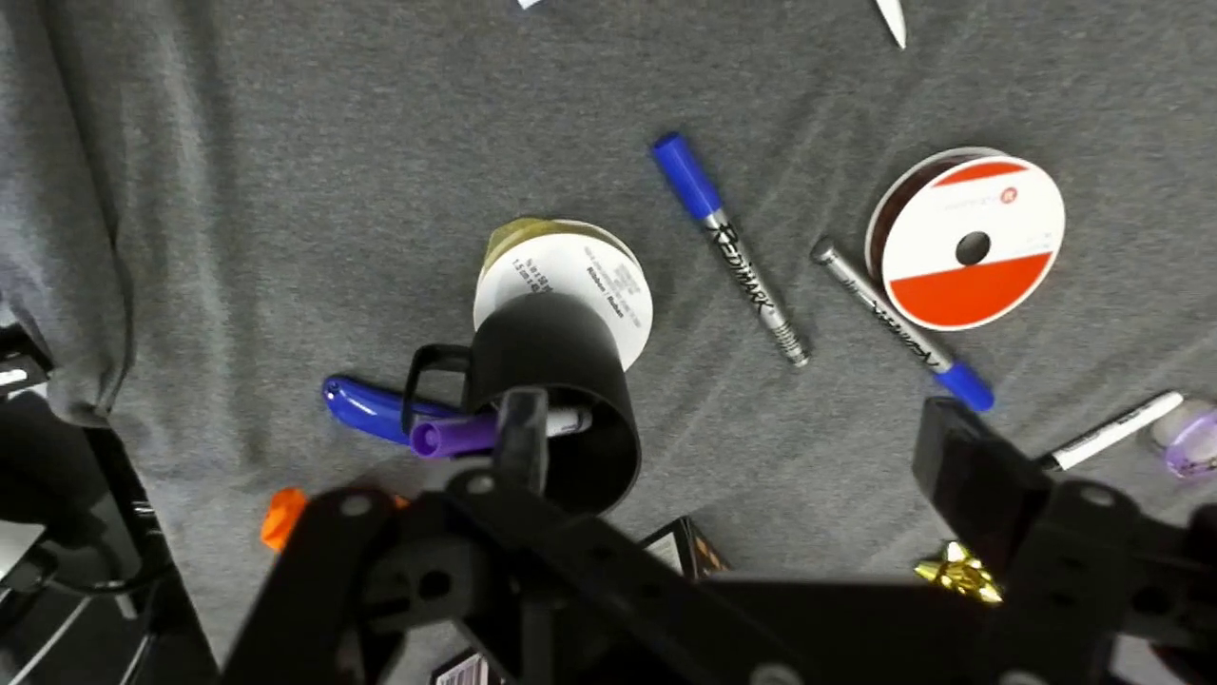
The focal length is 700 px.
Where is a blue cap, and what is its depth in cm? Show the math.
Position in the image: (673, 155)
Opposite edges: (662, 137), (709, 214)
Span in the image = √((709 - 662)² + (214 - 137)²) = 90 px
Real span ≈ 4.9 cm
Distance from the camera = focal length · real span / span in the image = 700 · 4.9 / 90 = 38.1 cm
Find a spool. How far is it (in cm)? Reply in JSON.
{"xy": [965, 231], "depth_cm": 39.3}
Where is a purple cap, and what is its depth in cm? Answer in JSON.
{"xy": [450, 436], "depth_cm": 26.9}
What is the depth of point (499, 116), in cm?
36.0
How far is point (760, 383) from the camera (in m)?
0.453
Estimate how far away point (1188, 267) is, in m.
0.450
